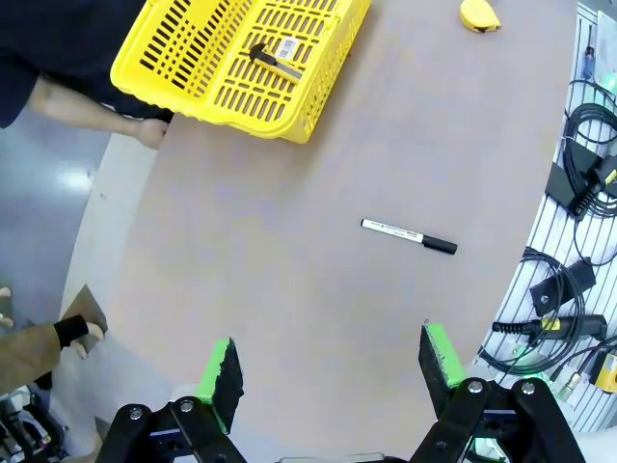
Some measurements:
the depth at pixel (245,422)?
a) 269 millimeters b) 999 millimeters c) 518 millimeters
c
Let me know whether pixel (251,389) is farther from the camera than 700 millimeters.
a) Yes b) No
b
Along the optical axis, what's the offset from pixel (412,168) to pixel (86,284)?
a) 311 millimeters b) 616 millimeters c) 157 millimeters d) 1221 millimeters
d
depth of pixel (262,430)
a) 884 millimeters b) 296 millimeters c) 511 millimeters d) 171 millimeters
c
